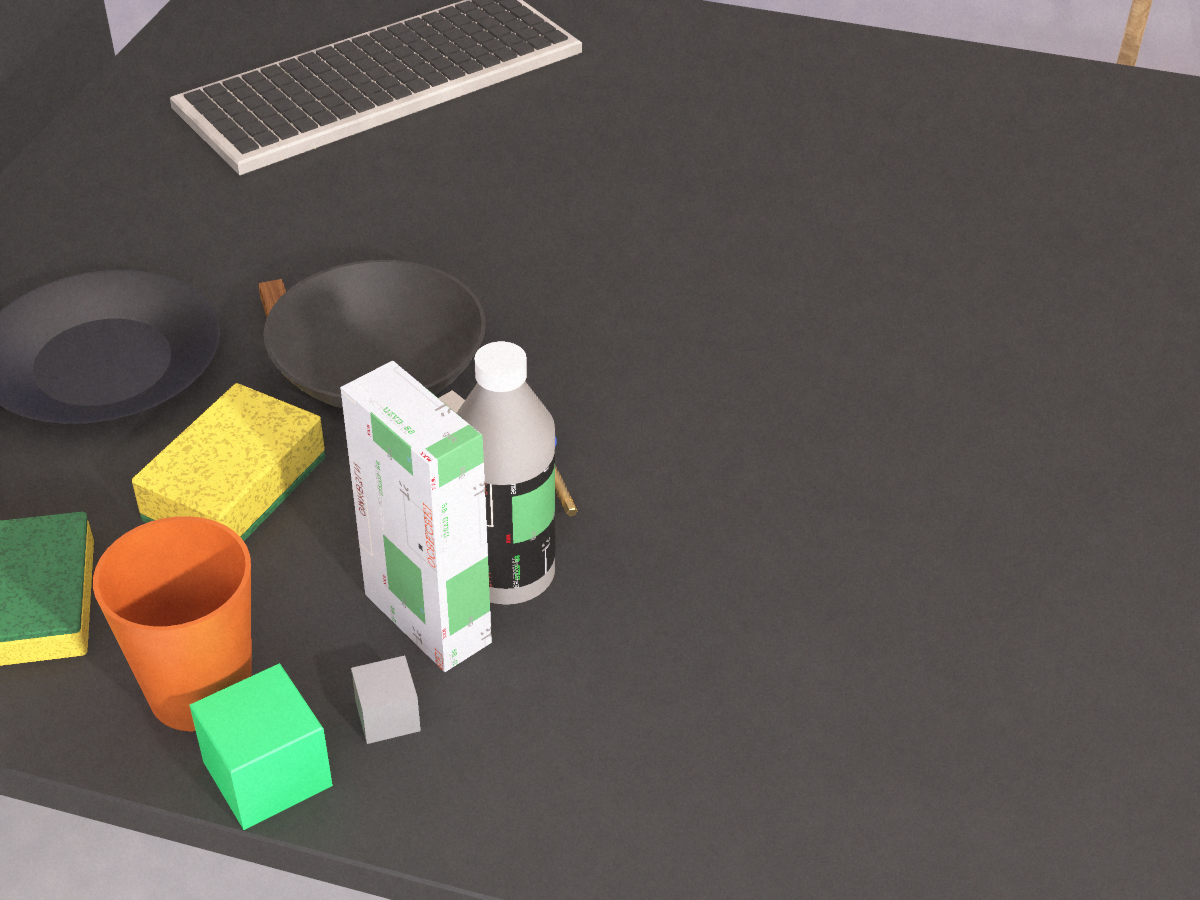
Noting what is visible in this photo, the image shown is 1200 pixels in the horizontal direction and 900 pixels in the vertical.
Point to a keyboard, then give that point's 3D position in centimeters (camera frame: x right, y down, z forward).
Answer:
(370, 80), at (-20.6, -33.2, 149.8)

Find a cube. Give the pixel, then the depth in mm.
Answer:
(386,699), 969 mm

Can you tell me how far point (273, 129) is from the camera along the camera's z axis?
56.53 inches

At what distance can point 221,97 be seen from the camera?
4.829ft

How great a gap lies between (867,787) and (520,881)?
0.210m

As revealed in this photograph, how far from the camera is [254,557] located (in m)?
1.093

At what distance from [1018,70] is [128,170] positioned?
815 mm

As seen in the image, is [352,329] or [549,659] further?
[352,329]

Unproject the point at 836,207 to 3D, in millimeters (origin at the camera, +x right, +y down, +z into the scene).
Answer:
(198, -203, 1394)

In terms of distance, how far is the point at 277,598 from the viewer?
106.8 centimetres

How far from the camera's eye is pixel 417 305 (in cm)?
125.7

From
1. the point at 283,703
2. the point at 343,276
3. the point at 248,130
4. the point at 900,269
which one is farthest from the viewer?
the point at 248,130

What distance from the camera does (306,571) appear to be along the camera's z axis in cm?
108.5

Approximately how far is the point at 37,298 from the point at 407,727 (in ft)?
1.634

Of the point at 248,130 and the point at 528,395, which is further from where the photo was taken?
the point at 248,130

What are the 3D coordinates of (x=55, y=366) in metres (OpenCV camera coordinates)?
(-0.400, -0.061, 1.223)

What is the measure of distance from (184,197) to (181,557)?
19.63 inches

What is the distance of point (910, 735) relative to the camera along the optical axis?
3.269 ft

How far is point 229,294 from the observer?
129.5 centimetres
